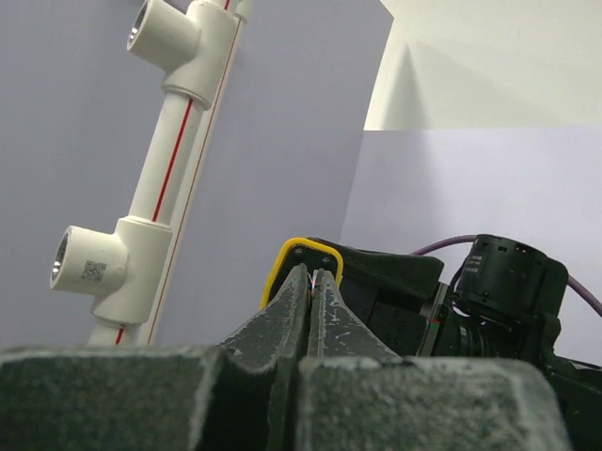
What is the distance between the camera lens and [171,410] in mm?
32

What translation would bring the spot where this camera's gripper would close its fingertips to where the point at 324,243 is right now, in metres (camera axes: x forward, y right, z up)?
(0.036, 0.005, 0.010)

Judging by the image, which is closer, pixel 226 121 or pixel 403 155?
pixel 226 121

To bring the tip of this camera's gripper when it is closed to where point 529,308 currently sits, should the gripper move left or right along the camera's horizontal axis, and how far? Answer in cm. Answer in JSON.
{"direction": "right", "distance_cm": 15.6}

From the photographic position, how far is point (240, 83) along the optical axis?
30.54 inches

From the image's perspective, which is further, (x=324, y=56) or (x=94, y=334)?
(x=324, y=56)

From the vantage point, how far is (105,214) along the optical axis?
64.8 cm

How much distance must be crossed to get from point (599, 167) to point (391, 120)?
48.3 cm

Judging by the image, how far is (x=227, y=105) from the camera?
763mm

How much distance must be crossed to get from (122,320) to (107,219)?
1.475 feet

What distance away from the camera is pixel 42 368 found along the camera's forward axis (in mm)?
35

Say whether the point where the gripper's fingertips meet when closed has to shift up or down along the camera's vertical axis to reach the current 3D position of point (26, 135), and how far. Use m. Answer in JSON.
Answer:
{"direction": "up", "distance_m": 0.139}

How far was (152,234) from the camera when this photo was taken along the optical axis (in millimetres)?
254

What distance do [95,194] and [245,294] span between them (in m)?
0.35

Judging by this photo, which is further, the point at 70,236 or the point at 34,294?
the point at 34,294

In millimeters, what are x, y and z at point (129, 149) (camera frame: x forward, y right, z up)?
(661, -269, 119)

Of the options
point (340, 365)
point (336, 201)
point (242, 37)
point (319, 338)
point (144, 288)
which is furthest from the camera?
point (336, 201)

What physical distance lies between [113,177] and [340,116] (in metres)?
0.54

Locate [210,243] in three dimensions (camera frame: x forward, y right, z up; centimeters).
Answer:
(78.5, -17.0, -3.5)

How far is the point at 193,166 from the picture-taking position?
65.2cm

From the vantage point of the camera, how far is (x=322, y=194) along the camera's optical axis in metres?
0.96

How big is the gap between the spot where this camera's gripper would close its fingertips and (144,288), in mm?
146

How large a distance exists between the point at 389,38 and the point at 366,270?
41.50 inches

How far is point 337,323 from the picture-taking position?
0.09m

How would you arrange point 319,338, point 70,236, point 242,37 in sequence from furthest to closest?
point 242,37 > point 70,236 > point 319,338

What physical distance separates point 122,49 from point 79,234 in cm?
50.6

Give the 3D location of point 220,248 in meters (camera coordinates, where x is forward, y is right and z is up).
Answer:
(0.801, -0.154, -0.045)
